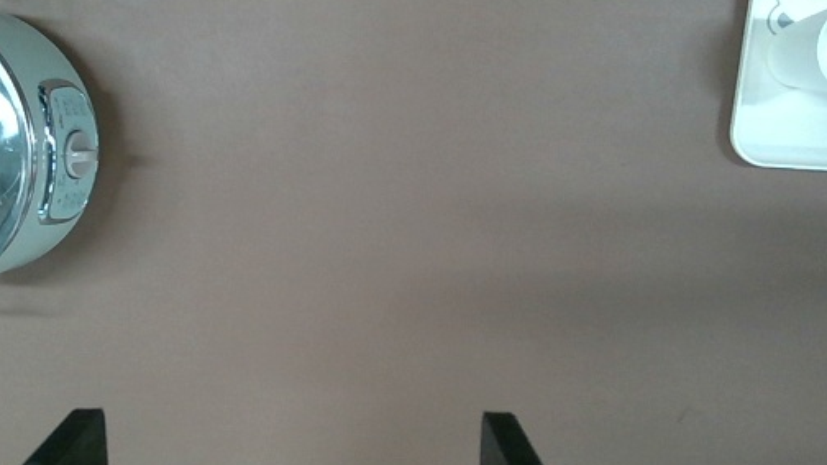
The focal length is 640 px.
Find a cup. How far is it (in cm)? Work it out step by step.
Position in the image: (811, 51)
Edges: (810, 17), (810, 89)
Size in the image = 89 - 17 = 72 px
Physical size ~ 5.9 cm
Depth = focal length * physical size / size in the image = 640 * 5.9 / 72 = 52.4 cm
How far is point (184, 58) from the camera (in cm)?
60.1
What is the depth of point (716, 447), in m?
0.624
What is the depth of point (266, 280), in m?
0.626
